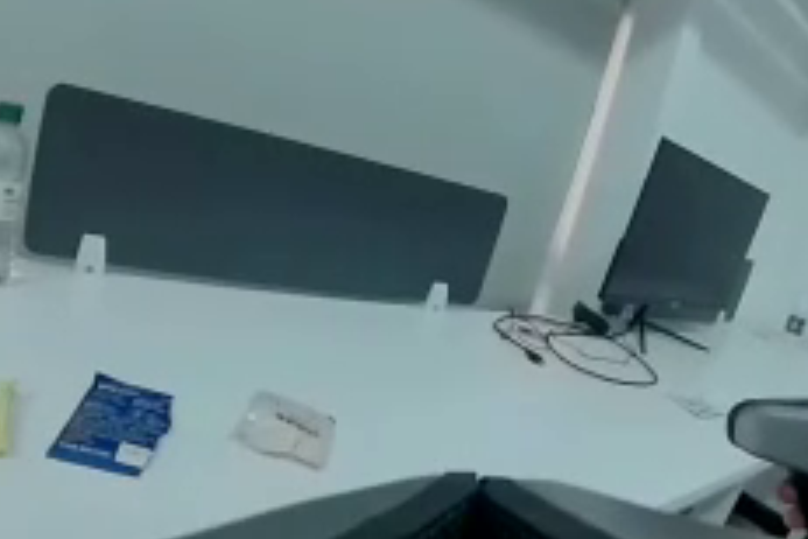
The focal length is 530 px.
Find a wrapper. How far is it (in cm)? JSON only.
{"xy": [288, 428], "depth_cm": 47.5}
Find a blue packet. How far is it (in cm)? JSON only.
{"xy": [117, 421], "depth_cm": 38.6}
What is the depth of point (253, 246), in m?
0.78
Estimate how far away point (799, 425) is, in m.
0.22
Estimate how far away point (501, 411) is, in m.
0.68
